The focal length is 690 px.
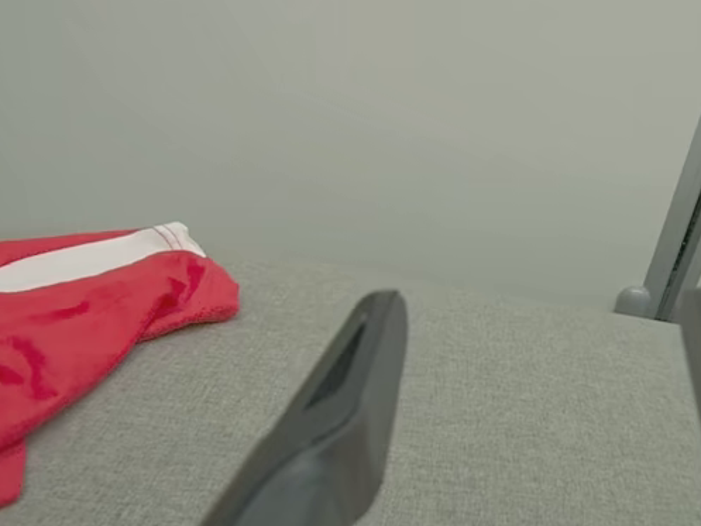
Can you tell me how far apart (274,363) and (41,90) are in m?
0.553

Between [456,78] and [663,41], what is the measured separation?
213mm

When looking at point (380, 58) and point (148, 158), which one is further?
point (148, 158)

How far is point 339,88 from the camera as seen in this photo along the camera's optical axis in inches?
28.66

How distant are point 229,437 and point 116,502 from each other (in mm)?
47

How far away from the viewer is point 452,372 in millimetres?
357

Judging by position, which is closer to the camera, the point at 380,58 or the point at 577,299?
the point at 380,58

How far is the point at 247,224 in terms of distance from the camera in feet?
2.672

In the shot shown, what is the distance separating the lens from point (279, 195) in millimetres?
792

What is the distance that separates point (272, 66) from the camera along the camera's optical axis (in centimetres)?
73.3

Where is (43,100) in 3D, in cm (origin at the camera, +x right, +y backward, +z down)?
(-29.6, -79.5, -16.2)

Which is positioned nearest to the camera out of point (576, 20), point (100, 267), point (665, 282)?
point (100, 267)

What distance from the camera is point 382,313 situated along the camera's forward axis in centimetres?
10.0

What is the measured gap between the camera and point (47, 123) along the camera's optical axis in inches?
31.66

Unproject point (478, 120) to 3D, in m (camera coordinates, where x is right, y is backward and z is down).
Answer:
(0.130, -0.712, -0.149)

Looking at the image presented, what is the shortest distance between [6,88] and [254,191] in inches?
9.93

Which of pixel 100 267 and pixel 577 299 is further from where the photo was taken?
pixel 577 299

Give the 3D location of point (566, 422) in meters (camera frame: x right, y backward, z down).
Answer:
(0.102, -0.322, 0.078)

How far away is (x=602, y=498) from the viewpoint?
0.905 feet

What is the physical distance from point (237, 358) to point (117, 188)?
1.701 feet

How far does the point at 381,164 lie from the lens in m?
0.754

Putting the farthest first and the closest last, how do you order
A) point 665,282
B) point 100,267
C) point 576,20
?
point 665,282 → point 576,20 → point 100,267

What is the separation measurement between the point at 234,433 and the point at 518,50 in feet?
1.666
